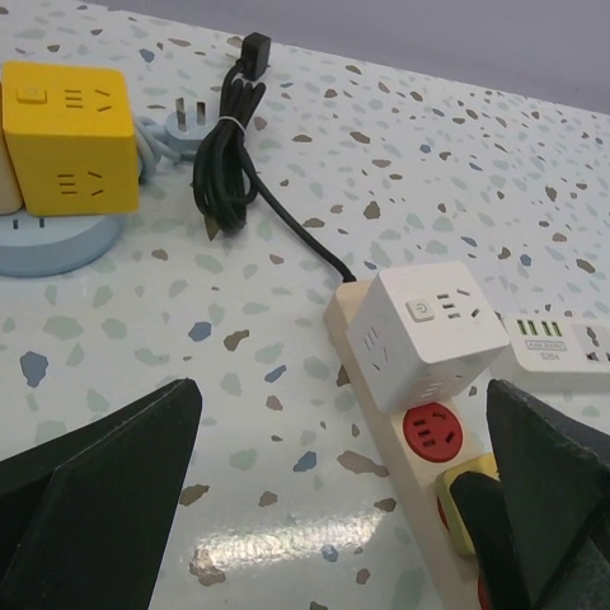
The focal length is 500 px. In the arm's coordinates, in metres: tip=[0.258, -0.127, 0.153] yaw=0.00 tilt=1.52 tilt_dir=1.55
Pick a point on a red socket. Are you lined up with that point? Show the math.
Red socket: pixel (431, 432)
Spot straight below the gripper: (268, 521)
Gap right in the image ~ 0.082 m
Gap up in the image ~ 0.046 m
Image right, in the arm's axes = (cos(yaw), sin(yaw)) = (cos(0.00), sin(0.00)) = (1.000, 0.000)
Image up, in the arm's axes = (-sin(yaw), cos(yaw)) = (0.000, 1.000)
Move = gap right * image right + gap up * image up = 0.082 * (1.000, 0.000) + 0.046 * (0.000, 1.000) = (0.082, 0.046) m
Goal = tip + move = (0.258, -0.127) + (0.082, 0.046) = (0.340, -0.081) m
Distance to move = sqrt(0.082**2 + 0.046**2) = 0.094 m
Lined up (within 0.02 m)? 0.094 >= 0.02, so no
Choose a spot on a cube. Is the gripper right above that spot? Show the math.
Cube: pixel (427, 333)
Spot straight below the gripper: (268, 521)
Gap right in the image ~ 0.056 m
Gap up in the image ~ 0.069 m
Image right, in the arm's axes = (cos(yaw), sin(yaw)) = (cos(0.00), sin(0.00)) = (1.000, 0.000)
Image up, in the arm's axes = (-sin(yaw), cos(yaw)) = (0.000, 1.000)
Move = gap right * image right + gap up * image up = 0.056 * (1.000, 0.000) + 0.069 * (0.000, 1.000) = (0.056, 0.069) m
Goal = tip + move = (0.258, -0.127) + (0.056, 0.069) = (0.314, -0.058) m
Distance to move = sqrt(0.056**2 + 0.069**2) = 0.089 m
Lined up (within 0.02 m)? 0.089 >= 0.02, so no
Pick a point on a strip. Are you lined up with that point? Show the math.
Strip: pixel (359, 381)
Spot straight below the gripper: (268, 521)
Gap right in the image ~ 0.045 m
Gap up in the image ~ 0.083 m
Image right, in the arm's axes = (cos(yaw), sin(yaw)) = (cos(0.00), sin(0.00)) = (1.000, 0.000)
Image up, in the arm's axes = (-sin(yaw), cos(yaw)) = (0.000, 1.000)
Move = gap right * image right + gap up * image up = 0.045 * (1.000, 0.000) + 0.083 * (0.000, 1.000) = (0.045, 0.083) m
Goal = tip + move = (0.258, -0.127) + (0.045, 0.083) = (0.303, -0.044) m
Distance to move = sqrt(0.045**2 + 0.083**2) = 0.094 m
Lined up (within 0.02 m)? 0.094 >= 0.02, so no
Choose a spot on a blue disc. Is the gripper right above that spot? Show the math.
Blue disc: pixel (31, 235)
Spot straight below the gripper: (268, 521)
Gap right in the image ~ -0.154 m
Gap up in the image ~ 0.132 m
Image right, in the arm's axes = (cos(yaw), sin(yaw)) = (cos(0.00), sin(0.00)) = (1.000, 0.000)
Image up, in the arm's axes = (-sin(yaw), cos(yaw)) = (0.000, 1.000)
Move = gap right * image right + gap up * image up = -0.154 * (1.000, 0.000) + 0.132 * (0.000, 1.000) = (-0.154, 0.132) m
Goal = tip + move = (0.258, -0.127) + (-0.154, 0.132) = (0.104, 0.005) m
Distance to move = sqrt((-0.154)**2 + 0.132**2) = 0.203 m
Lined up (within 0.02 m)? 0.203 >= 0.02, so no
